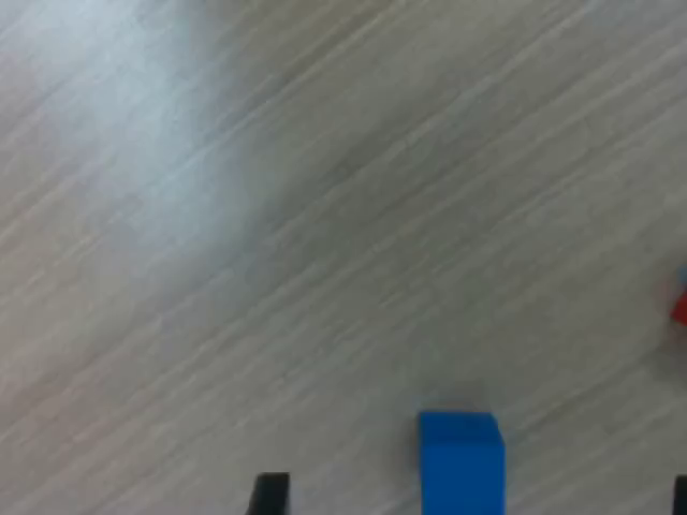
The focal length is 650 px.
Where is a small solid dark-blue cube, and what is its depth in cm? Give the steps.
Location: (462, 444)
Edges: (421, 463), (505, 463)
Size in pixels = 505 - 421 = 84 px
True size ≈ 2.6 cm
Depth = focal length × true size / size in pixels = 650 × 2.6 / 84 = 20.1 cm
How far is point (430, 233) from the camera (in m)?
0.223
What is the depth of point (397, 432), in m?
0.233
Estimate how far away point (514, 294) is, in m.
0.224
